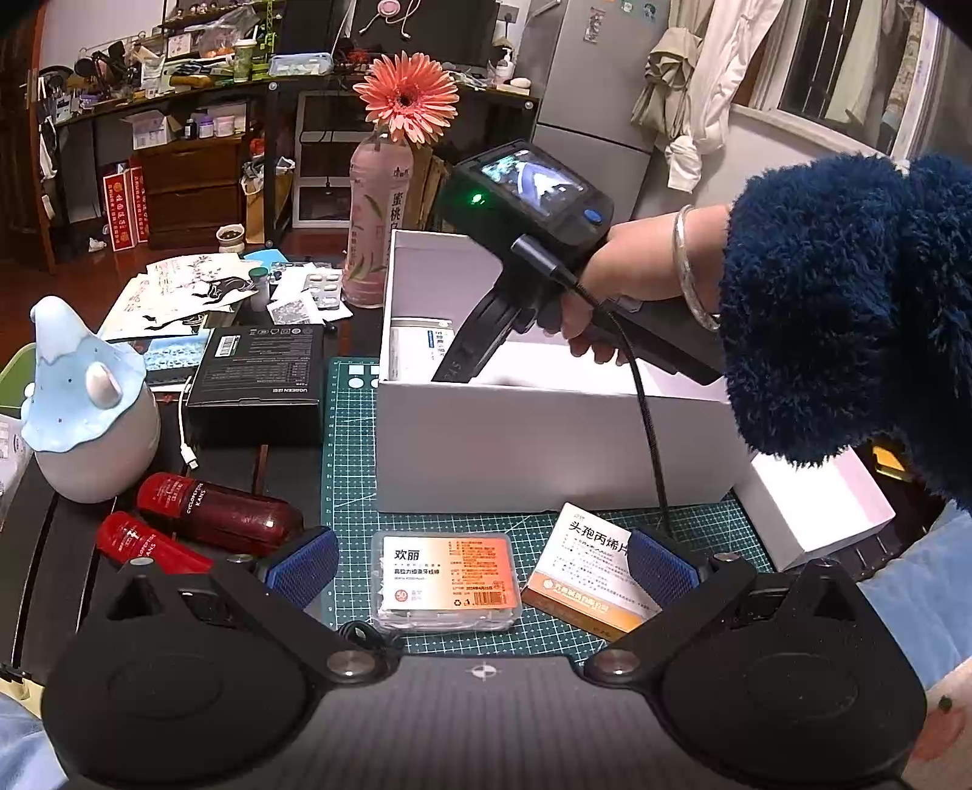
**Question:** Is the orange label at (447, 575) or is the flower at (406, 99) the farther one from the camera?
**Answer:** flower

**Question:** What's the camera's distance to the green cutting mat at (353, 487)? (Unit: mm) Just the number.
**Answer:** 301

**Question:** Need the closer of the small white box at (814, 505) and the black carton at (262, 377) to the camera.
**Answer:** black carton

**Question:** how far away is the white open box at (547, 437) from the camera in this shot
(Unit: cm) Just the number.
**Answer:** 26.0

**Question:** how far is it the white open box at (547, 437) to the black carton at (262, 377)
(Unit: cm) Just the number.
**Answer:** 20.6

